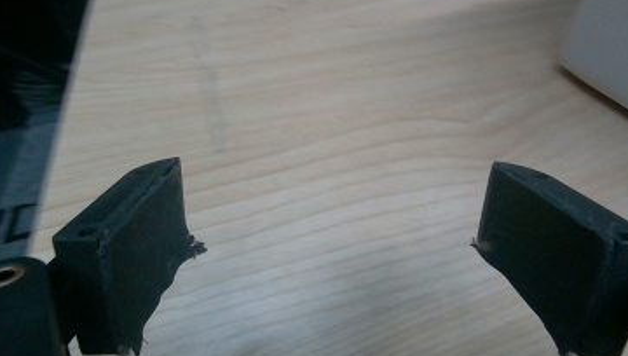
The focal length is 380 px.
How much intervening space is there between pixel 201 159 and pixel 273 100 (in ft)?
0.173

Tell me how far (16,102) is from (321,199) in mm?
1378

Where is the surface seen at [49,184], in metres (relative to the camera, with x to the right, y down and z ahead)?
(-0.123, 0.003, 0.170)

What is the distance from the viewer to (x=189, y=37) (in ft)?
0.832

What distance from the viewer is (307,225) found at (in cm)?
14.9

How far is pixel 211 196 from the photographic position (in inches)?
6.32

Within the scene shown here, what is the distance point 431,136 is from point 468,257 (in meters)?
0.063

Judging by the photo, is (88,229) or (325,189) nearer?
(88,229)

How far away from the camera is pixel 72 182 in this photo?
170 mm

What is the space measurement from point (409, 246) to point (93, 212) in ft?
0.346

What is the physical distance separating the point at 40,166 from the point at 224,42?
1048mm

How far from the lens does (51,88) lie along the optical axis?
48.94 inches

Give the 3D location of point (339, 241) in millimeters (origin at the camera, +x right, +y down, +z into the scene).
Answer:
(9, 24, 143)

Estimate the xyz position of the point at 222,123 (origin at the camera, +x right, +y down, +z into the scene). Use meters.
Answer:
(-0.047, -0.028, 0.192)

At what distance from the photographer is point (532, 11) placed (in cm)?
25.6

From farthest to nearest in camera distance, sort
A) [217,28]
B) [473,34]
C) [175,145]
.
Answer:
1. [217,28]
2. [473,34]
3. [175,145]

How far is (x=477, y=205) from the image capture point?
152 mm

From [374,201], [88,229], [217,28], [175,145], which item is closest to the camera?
[88,229]

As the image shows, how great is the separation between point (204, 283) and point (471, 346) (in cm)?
8.9

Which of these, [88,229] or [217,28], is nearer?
[88,229]

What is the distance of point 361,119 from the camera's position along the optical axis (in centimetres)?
18.9

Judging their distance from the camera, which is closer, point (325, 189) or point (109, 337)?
point (109, 337)

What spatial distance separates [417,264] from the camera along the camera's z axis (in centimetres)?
13.6
